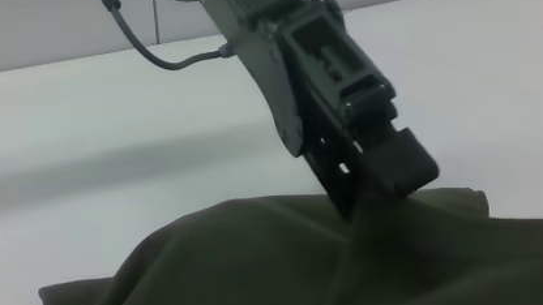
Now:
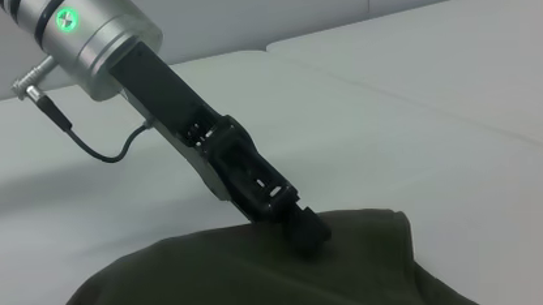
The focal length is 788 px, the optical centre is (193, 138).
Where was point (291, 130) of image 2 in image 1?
hidden
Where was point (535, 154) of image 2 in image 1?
out of view
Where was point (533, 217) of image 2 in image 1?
out of view
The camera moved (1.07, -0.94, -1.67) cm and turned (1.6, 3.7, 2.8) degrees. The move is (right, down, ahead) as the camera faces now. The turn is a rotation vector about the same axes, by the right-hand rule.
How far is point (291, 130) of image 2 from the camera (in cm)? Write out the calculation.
Match in image 1: hidden, so can't triangulate
Depth ≈ 72.4 cm
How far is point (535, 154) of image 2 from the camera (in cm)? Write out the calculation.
Match in image 1: out of view, so can't triangulate
Depth ≈ 62.0 cm
